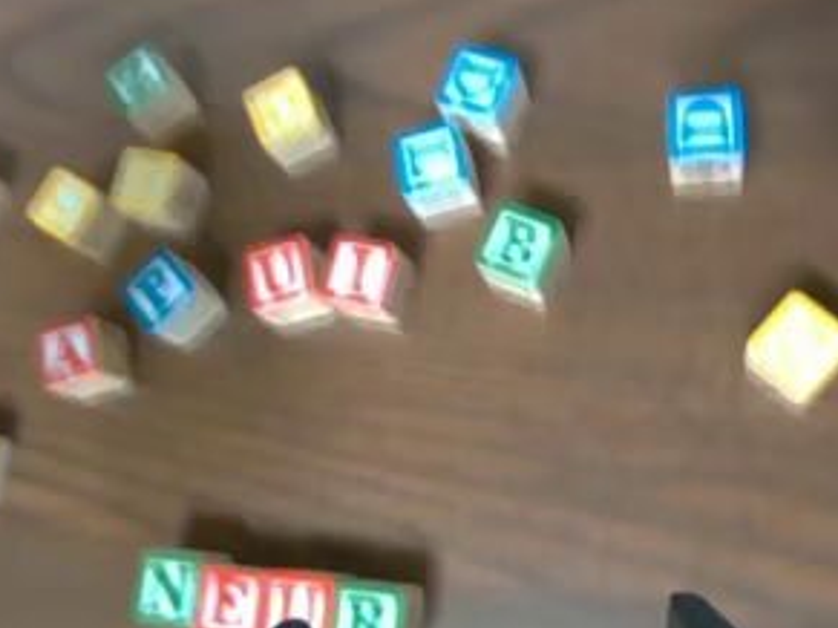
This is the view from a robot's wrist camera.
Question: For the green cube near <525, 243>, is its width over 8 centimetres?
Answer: No

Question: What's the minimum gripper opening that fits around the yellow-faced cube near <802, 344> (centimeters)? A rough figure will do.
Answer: 3

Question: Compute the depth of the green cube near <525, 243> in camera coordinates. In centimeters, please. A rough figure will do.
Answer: 39

